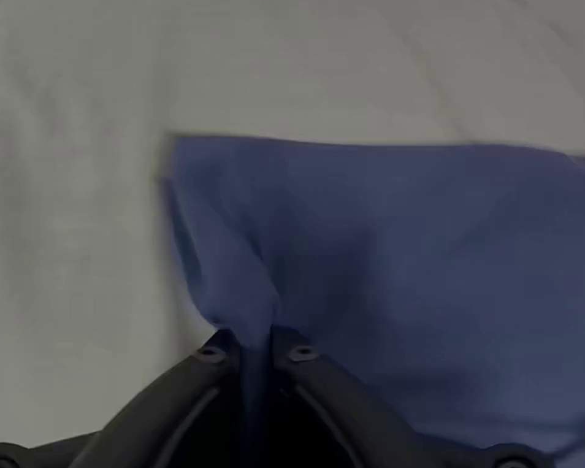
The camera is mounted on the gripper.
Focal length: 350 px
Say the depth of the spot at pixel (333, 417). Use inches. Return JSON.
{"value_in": 2.8}
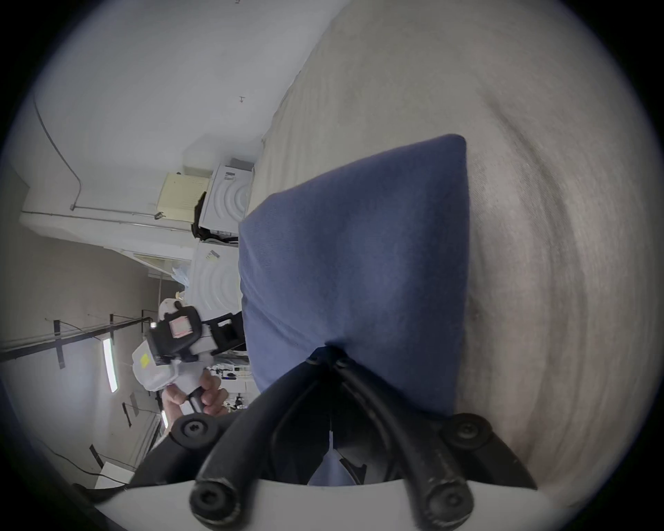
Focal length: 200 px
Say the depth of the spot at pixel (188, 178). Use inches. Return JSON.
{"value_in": 53.0}
